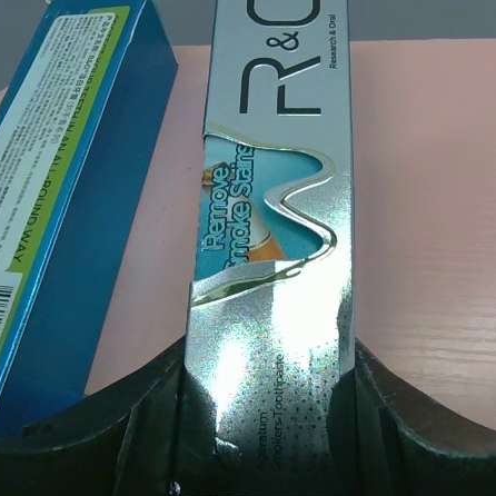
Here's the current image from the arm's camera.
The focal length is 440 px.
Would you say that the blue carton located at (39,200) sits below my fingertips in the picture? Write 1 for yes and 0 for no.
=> 0.
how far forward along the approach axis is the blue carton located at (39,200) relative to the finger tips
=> 0.037 metres.
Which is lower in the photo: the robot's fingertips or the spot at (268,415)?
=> The spot at (268,415).
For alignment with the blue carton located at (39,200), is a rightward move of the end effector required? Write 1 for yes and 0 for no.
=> 0
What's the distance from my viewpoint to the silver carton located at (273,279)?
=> 0.117 metres.
